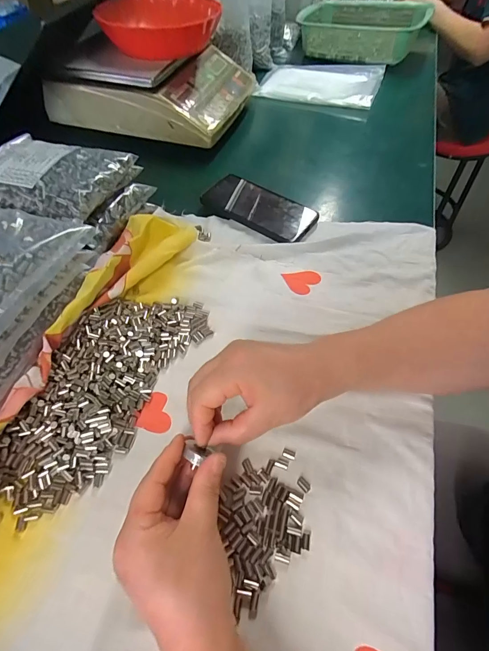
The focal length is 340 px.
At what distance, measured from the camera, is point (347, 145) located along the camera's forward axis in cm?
63.9

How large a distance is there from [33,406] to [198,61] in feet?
2.19

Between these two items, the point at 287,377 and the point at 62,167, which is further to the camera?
the point at 62,167

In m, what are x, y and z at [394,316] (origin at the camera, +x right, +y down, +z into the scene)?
(0.138, -0.008, 0.319)

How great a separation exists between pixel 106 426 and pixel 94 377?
0.05m

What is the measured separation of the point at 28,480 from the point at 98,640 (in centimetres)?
13.0

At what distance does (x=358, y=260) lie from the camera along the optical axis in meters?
0.44

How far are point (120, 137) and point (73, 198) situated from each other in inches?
12.77

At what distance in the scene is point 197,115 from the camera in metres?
0.56

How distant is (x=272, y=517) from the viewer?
0.884ft

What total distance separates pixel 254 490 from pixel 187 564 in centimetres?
9.3

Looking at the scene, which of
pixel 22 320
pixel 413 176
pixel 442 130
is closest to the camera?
pixel 22 320

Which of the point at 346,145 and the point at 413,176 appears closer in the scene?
the point at 413,176

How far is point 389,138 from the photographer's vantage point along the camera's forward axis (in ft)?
2.11

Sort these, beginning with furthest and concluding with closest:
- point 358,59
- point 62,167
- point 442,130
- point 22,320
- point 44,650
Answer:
point 442,130
point 358,59
point 62,167
point 22,320
point 44,650

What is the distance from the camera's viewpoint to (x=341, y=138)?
0.67 m

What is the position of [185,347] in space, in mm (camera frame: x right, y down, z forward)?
(-64, 23, 365)

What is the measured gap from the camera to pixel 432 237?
18.32 inches

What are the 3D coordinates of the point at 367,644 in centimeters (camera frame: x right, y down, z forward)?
(8.1, 21.1, 22.7)

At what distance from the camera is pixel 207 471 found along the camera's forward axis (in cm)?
23.5

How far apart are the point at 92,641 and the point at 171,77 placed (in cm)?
70.7

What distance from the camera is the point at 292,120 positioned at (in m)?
0.71
